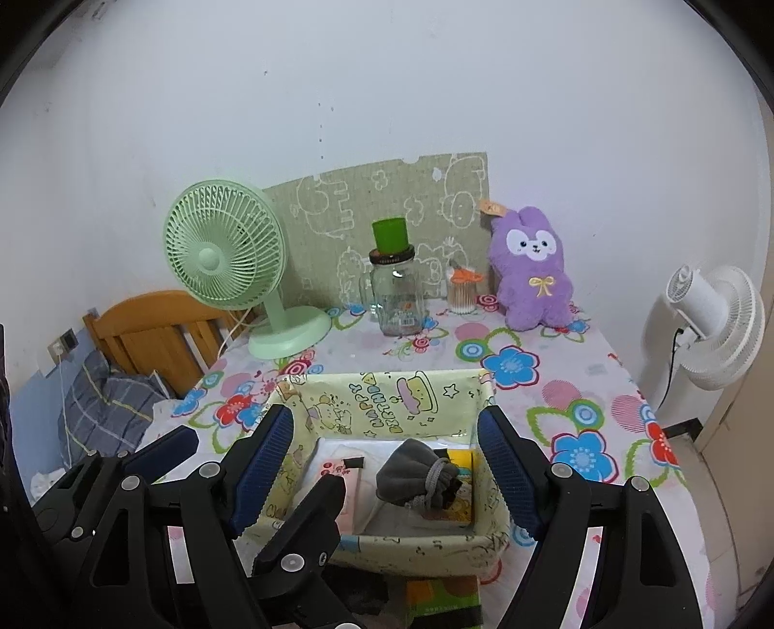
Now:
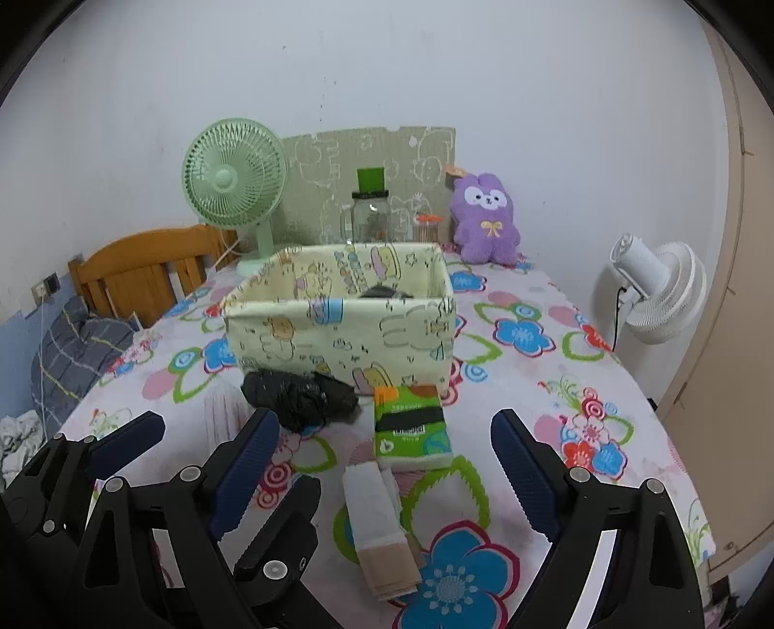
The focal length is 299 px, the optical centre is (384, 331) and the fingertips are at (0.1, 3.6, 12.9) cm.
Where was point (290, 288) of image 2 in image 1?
[301, 419]
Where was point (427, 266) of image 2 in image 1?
[471, 399]
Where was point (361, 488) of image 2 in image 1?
out of view
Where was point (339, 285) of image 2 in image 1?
[361, 418]
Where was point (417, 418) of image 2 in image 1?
[451, 621]
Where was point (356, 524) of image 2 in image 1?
out of view
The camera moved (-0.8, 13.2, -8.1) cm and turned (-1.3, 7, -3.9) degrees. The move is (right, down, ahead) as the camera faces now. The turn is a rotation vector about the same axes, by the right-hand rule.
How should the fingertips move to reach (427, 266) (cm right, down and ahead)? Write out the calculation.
In image 1: (471, 399)
Lens distortion: small
Without the rotation = (471, 399) rotated by (1.3, -7, 3.9) degrees = (428, 395)
Parallax in y = 395 − 266 = 129 px
Pixels from centre = 395 − 331 = 64 px
Depth = (focal length × move down − pixels from centre × move ahead) / parallax = (299 × 13.2 − 64 × (-8.1)) / 129 = (3946.8 − (-518.4)) / 129 = 4465.2 / 129 = 34.6 cm
Right of the camera ≈ 5.1 cm
Down from the camera ≈ -7.8 cm
From the fingertips = (right, down, depth) − fingertips = (5.1, -7.8, 34.6) − (0.1, 3.6, 12.9) = (5.0, -11.4, 21.7) cm
Between the fingers? no
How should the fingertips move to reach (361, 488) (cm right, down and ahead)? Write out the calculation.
In image 1: out of view, so can't triangulate
Depth ≈ 17.4 cm
Right of the camera ≈ -1.5 cm
Down from the camera ≈ 10.1 cm
From the fingertips = (right, down, depth) − fingertips = (-1.5, 10.1, 17.4) − (0.1, 3.6, 12.9) = (-1.6, 6.5, 4.5) cm
Between the fingers? no
